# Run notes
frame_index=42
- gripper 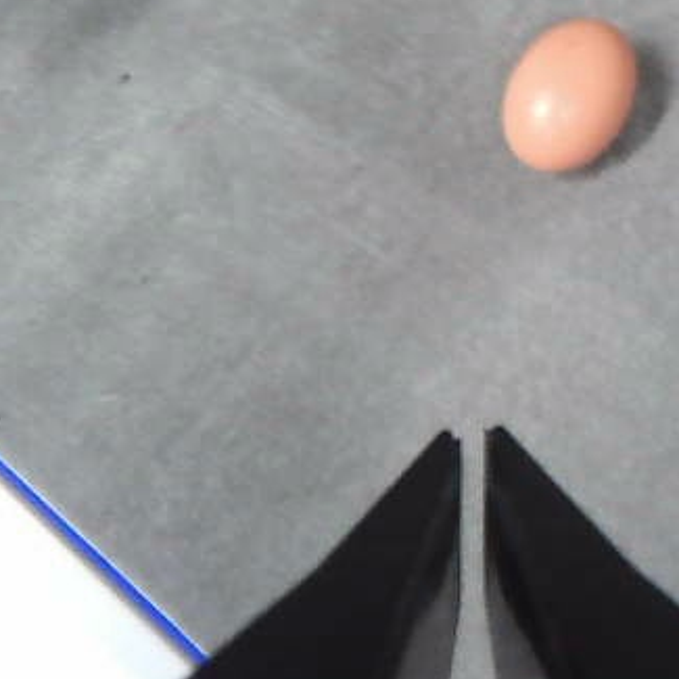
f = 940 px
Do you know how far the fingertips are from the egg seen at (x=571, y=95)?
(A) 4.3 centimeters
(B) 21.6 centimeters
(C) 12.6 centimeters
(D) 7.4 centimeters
B

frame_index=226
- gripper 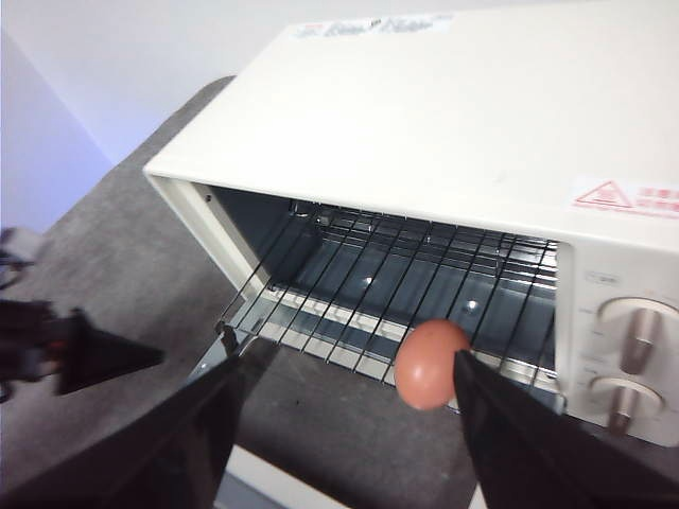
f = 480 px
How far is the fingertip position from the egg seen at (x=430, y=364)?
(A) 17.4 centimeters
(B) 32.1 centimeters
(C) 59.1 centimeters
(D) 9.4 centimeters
A

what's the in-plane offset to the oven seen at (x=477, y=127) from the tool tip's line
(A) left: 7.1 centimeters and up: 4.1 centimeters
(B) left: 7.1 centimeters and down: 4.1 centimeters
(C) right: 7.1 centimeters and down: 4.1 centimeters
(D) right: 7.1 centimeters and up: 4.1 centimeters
D

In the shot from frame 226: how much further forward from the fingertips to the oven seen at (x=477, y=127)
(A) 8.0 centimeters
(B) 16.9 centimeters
B

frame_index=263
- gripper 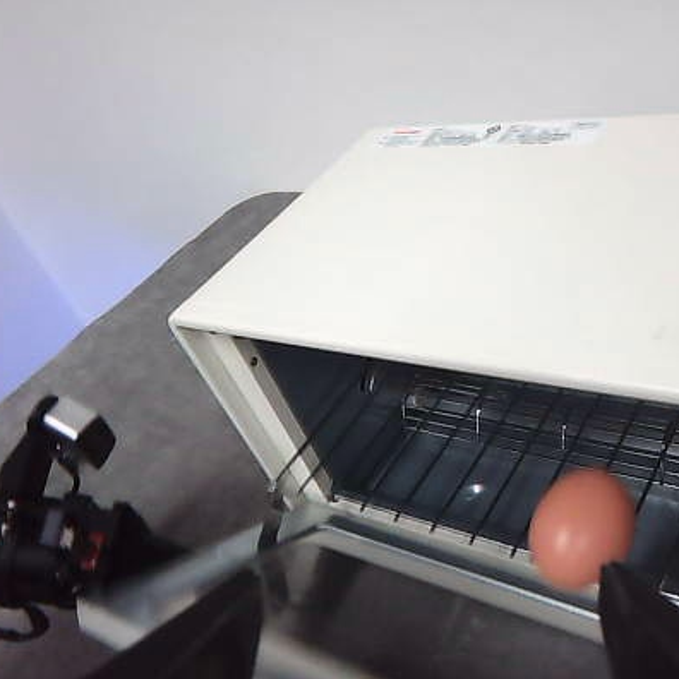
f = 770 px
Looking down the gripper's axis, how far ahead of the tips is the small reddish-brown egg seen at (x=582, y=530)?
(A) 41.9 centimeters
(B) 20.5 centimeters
B

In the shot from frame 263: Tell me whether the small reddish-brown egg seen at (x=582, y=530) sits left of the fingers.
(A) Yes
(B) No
B

